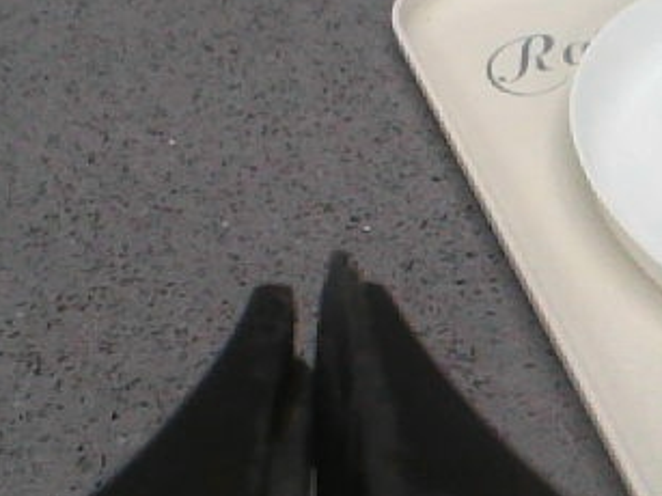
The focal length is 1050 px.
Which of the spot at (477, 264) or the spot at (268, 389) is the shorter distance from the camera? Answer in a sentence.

The nearer one is the spot at (268, 389).

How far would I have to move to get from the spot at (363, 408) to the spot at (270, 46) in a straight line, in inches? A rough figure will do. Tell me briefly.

About 12 inches.

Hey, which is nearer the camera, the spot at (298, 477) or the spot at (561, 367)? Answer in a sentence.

The closer one is the spot at (298, 477).

